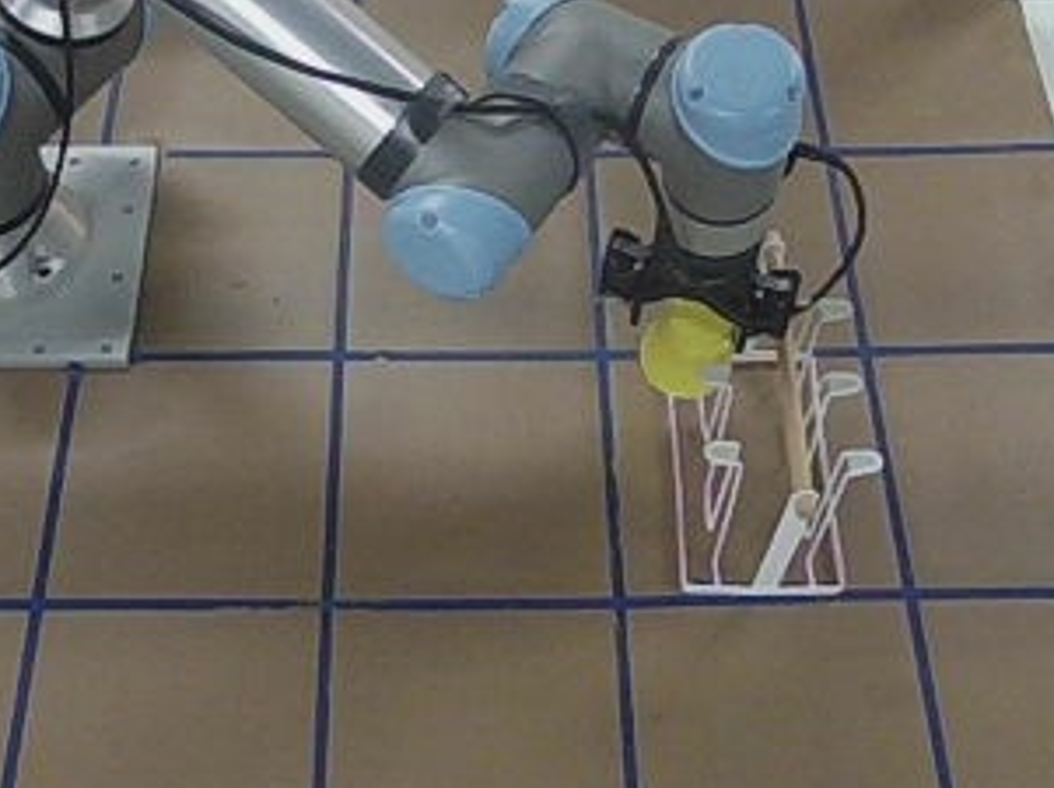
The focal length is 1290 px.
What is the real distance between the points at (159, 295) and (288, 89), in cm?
53.8
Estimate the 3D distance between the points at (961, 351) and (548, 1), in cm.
59.7
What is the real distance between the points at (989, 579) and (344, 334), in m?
0.595
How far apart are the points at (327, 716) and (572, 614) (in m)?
0.213
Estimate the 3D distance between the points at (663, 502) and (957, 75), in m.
0.602
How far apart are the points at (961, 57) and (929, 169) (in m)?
0.160
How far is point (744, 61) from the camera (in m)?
0.732
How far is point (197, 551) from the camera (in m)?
1.088
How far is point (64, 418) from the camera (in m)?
1.152
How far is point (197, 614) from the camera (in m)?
1.059
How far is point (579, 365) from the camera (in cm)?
117.5
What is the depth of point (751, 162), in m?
0.754
